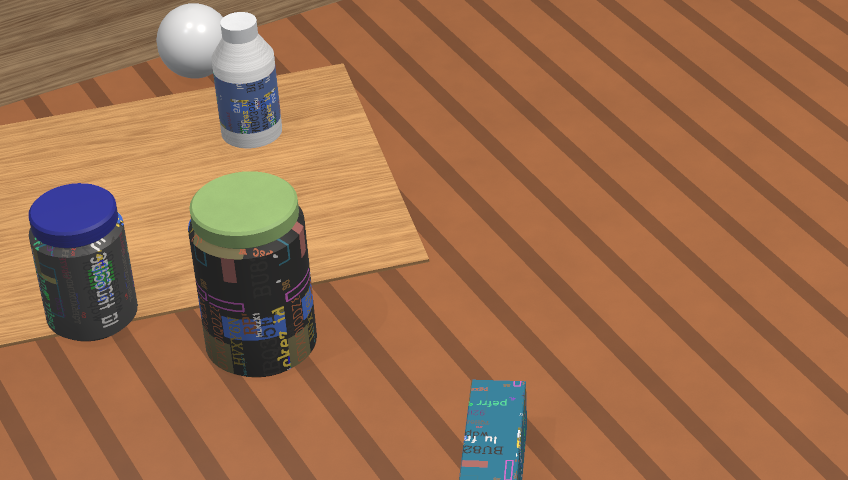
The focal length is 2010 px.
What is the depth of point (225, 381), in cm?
148.1
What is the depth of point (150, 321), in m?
1.542
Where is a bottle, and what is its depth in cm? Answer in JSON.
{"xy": [246, 84], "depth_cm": 167.8}
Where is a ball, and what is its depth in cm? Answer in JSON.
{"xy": [189, 39], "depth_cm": 176.4}
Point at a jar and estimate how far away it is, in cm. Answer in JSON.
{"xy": [82, 262], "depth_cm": 147.0}
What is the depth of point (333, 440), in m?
1.425
